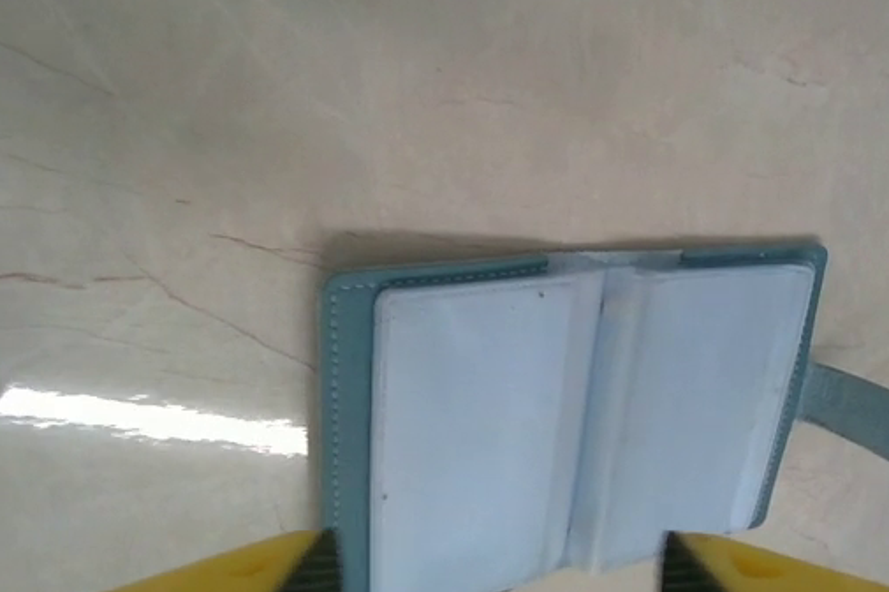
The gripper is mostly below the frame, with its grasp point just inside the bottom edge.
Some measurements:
Prompt: What's the left-right separation from the fingertips to the holder @ column 567, row 427 in inches? Return JSON. Count right as positive.
Response: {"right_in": 0.8}

Prompt: In the direction the fingers point, how far is the holder @ column 567, row 427 ahead of the jaws in inches? Return JSON.
Response: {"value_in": 3.4}

